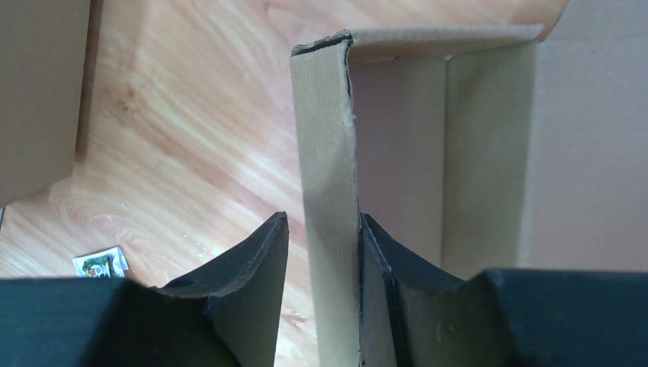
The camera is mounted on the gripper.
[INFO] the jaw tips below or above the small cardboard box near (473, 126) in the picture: below
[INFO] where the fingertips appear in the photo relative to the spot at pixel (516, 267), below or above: above
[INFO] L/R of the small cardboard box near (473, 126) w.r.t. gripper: right
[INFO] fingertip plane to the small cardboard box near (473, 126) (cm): 5.7
